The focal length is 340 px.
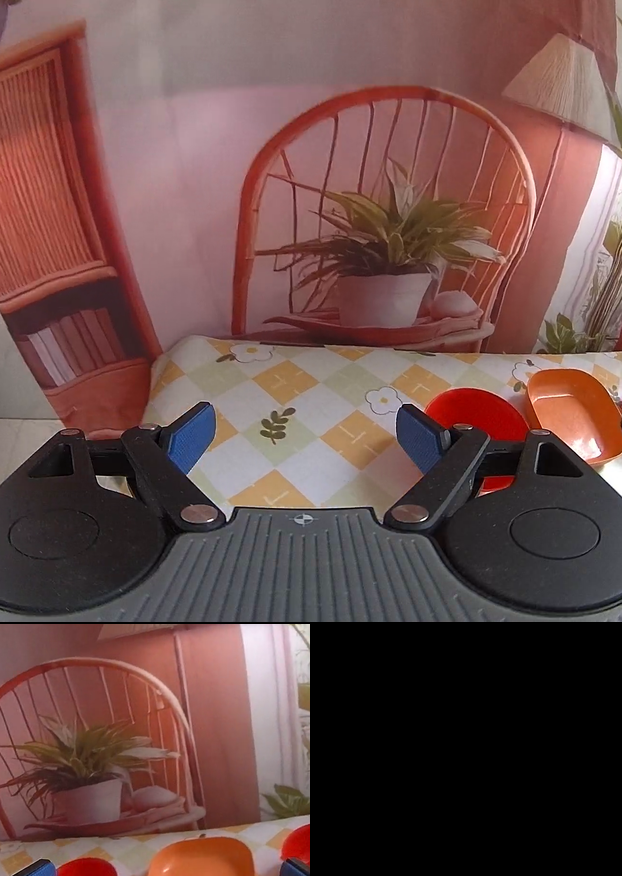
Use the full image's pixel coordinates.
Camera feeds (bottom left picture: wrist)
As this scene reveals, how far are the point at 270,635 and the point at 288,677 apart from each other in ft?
0.275

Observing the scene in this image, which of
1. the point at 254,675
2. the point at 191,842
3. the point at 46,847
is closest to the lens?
the point at 191,842

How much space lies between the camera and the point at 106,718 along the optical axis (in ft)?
1.940

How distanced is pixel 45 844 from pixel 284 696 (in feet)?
1.724

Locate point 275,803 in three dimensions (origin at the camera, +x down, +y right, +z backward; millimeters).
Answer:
(108, 245, -673)

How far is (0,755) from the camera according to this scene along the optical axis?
0.603 metres

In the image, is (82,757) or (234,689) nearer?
(234,689)

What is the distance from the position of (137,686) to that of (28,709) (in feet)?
0.624

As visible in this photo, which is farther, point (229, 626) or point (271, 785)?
point (271, 785)

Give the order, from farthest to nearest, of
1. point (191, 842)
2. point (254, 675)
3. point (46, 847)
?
1. point (46, 847)
2. point (254, 675)
3. point (191, 842)

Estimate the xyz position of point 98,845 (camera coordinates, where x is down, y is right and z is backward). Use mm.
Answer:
(169, -101, -598)

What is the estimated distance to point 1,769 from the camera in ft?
2.030

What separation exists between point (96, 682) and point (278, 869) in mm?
403

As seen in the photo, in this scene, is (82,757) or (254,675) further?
(82,757)

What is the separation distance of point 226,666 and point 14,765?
0.419 metres

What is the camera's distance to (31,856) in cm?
60.1

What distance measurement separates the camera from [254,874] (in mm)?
414

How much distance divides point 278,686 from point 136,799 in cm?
34.4

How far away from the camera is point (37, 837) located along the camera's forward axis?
2.330 feet

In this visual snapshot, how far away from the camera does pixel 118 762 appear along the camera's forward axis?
63.8 centimetres

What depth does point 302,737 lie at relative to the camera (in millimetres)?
619

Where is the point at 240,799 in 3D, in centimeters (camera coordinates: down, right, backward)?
(9.7, 17.1, -67.6)

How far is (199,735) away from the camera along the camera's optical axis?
2.029 feet
